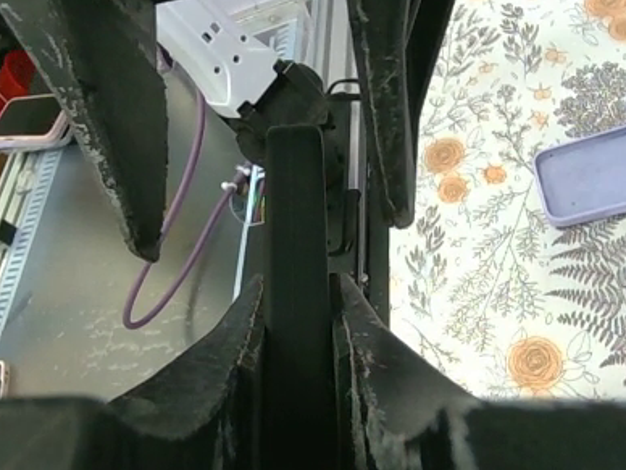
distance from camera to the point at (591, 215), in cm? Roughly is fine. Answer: 50 centimeters
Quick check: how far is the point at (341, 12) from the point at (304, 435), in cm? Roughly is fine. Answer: 74 centimeters
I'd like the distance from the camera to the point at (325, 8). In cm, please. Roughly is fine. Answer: 79 centimeters
